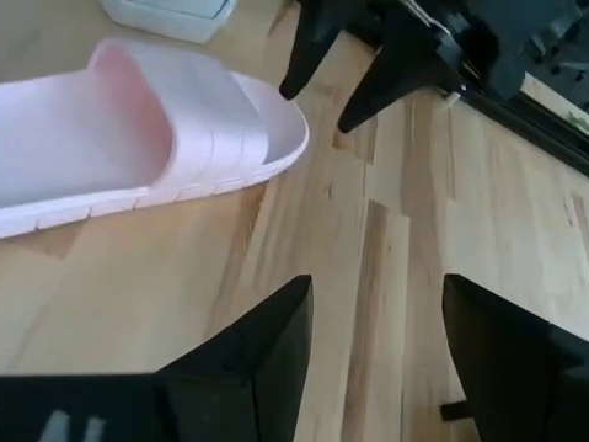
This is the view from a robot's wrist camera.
Query: Does the pink slide at (106, 129) lie on the left-hand or right-hand side of the gripper?
Result: left
Query: How far to go forward till I'm level with the pink slide at (106, 129)? In centimetres, please.
Result: 14.5
Query: Compute the up-down displacement of the pink slide at (106, 129) from the gripper's pointing axis in the gripper frame. In centimetres, please.
Result: 2.4 up
